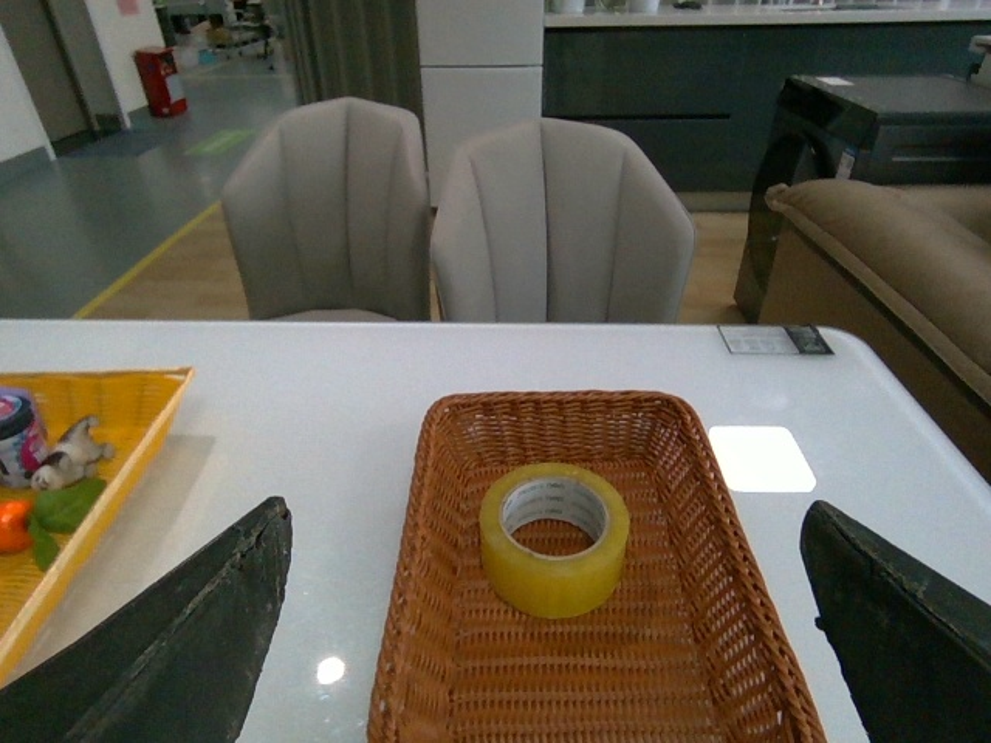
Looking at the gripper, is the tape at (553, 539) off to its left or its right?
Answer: right
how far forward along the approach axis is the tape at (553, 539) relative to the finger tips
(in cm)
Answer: 29.6 cm
